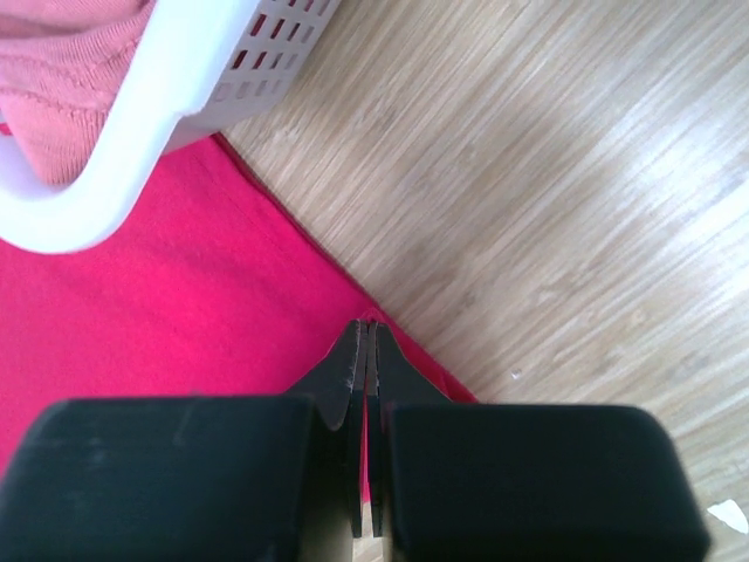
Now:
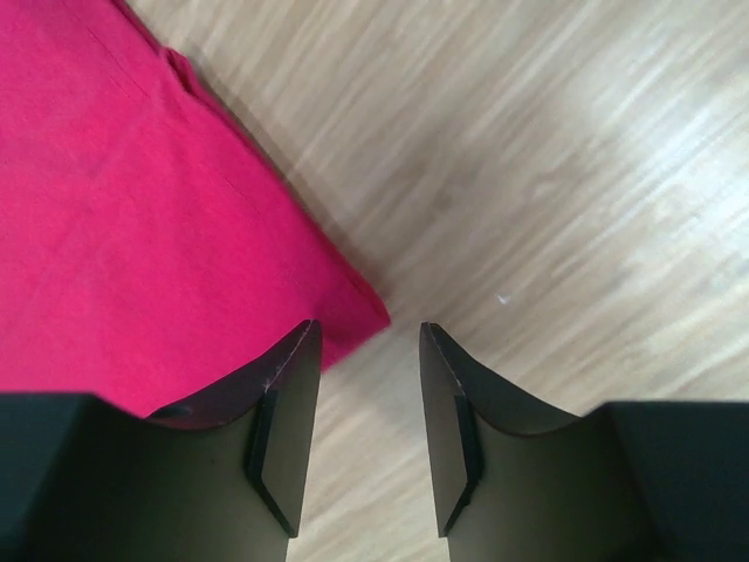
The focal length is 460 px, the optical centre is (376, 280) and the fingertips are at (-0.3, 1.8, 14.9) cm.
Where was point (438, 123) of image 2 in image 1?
[464, 242]
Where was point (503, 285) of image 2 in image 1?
[515, 364]
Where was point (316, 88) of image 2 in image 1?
[369, 210]
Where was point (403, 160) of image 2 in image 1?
[437, 267]
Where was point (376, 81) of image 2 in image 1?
[416, 208]
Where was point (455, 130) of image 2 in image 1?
[478, 248]
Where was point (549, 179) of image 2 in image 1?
[550, 289]
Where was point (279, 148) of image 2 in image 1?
[339, 251]
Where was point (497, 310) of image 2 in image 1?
[510, 383]
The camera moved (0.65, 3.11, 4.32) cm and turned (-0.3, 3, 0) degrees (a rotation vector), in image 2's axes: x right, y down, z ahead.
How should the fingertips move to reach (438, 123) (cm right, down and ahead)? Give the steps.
In image 1: (464, 242)
Lens distortion: small
Corrected for the turn = (464, 242) rotated by (0.3, -3, 0) degrees = (439, 240)
Disparity in y = 240 - 123 = 117 px
Pixels from centre = 240 - 280 = -40 px
Depth = (focal length × move down - pixels from centre × move ahead) / disparity = (460 × 3.11 - (-40) × 4.32) / 117 = (1430.6 - (-172.8)) / 117 = 1603.4 / 117 = 13.7 cm
Right of the camera = (x - centre x) × depth / focal length = (438 - 376) × 13.7 / 460 = 1.8 cm
Down from the camera = (y - centre y) × depth / focal length = (123 - 280) × 13.7 / 460 = -4.7 cm
From the fingertips = (right, down, depth) - fingertips = (1.8, -4.7, 13.7) - (-0.3, 1.8, 14.9) = (2.1, -6.5, -1.2) cm
Would the fingertips close on that exact spot? no
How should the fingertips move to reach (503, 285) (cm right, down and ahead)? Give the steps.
In image 1: (515, 364)
Lens distortion: small
Corrected for the turn = (515, 364) rotated by (0.3, -3, 0) degrees = (489, 360)
Disparity in y = 360 - 285 = 75 px
Pixels from centre = 360 - 280 = 80 px
Depth = (focal length × move down - pixels from centre × move ahead) / disparity = (460 × 3.11 - 80 × 4.32) / 75 = (1430.6 - 345.6) / 75 = 1085 / 75 = 14.5 cm
Right of the camera = (x - centre x) × depth / focal length = (503 - 376) × 14.5 / 460 = 4.0 cm
Down from the camera = (y - centre y) × depth / focal length = (285 - 280) × 14.5 / 460 = 0.2 cm
From the fingertips = (right, down, depth) - fingertips = (4.0, 0.2, 14.5) - (-0.3, 1.8, 14.9) = (4.3, -1.6, -0.4) cm
Would the fingertips close on that exact spot? maybe
